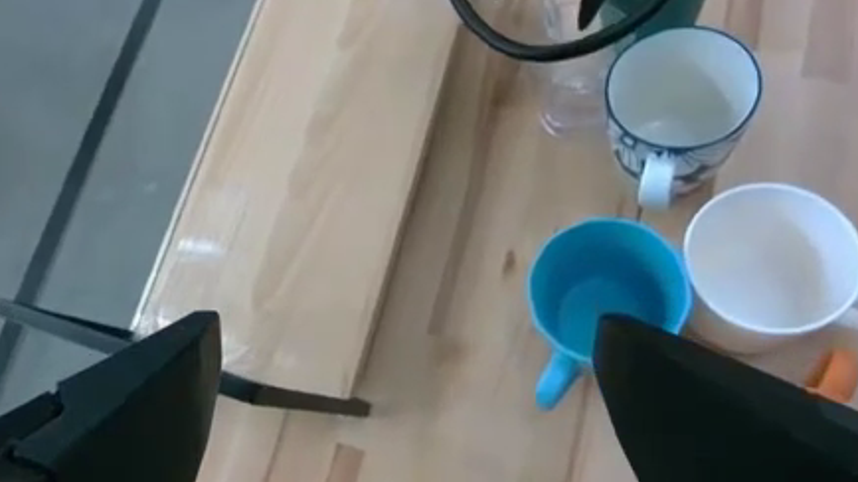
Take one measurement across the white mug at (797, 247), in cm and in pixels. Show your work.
True size: about 8.0 cm
Edge pixels: (788, 186), (811, 331)
Apparent size = sqrt((811 - 788)^2 + (331 - 186)^2) = 147 px
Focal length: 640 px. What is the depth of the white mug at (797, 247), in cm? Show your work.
Distance = focal length * true size / apparent size = 640 * 8.0 / 147 = 34.8 cm
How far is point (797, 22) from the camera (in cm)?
47.2
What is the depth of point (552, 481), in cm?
42.6
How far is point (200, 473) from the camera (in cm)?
51.3
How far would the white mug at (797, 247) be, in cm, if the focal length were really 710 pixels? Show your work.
Distance = focal length * true size / apparent size = 710 * 8.0 / 147 = 38.6 cm
